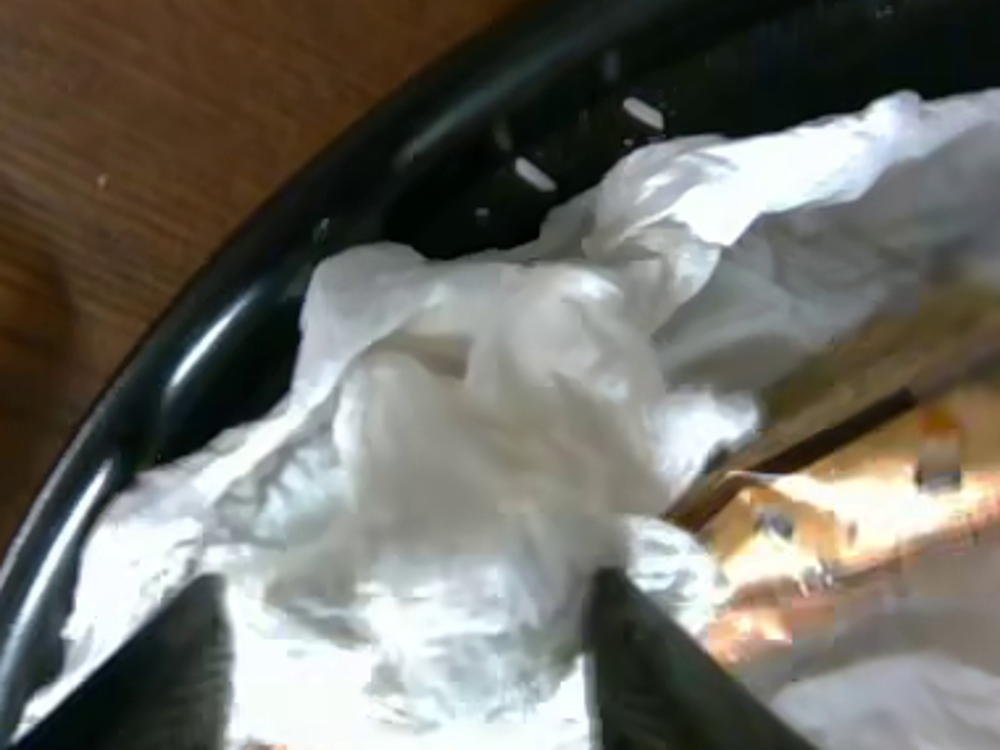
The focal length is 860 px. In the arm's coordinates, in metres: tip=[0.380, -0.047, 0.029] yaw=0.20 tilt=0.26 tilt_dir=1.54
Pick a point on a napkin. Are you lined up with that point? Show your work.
Napkin: at (490, 409)
Going straight down, the gripper lands at: (406, 616)
Error right in the picture ≈ 0.008 m
Error up in the picture ≈ 0.026 m
Picture right, in the arm's axes = (cos(yaw), sin(yaw)) = (cos(0.20), sin(0.20)) = (0.980, 0.199)
Picture up, in the arm's axes = (-sin(yaw), cos(yaw)) = (-0.199, 0.980)
Move = error right × picture right + error up × picture up = 0.008 × (0.980, 0.199) + 0.026 × (-0.199, 0.980) = (0.003, 0.027) m
Goal = tip + move = (0.380, -0.047) + (0.003, 0.027) = (0.383, -0.020) m
Distance to move = √(0.003² + 0.027²) = 0.027 m
Lined up (within 0.02 m)? 0.027 ≥ 0.02, so no
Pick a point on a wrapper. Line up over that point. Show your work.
Wrapper: at (901, 485)
Going straight down, the gripper lands at: (406, 616)
Error right in the picture ≈ 0.058 m
Error up in the picture ≈ 0.014 m
Picture right, in the arm's axes = (cos(yaw), sin(yaw)) = (cos(0.20), sin(0.20)) = (0.980, 0.199)
Picture up, in the arm's axes = (-sin(yaw), cos(yaw)) = (-0.199, 0.980)
Move = error right × picture right + error up × picture up = 0.058 × (0.980, 0.199) + 0.014 × (-0.199, 0.980) = (0.054, 0.025) m
Goal = tip + move = (0.380, -0.047) + (0.054, 0.025) = (0.434, -0.022) m
Distance to move = √(0.054² + 0.025²) = 0.060 m
Lined up before the move (within 0.02 m)? 0.060 ≥ 0.02, so no
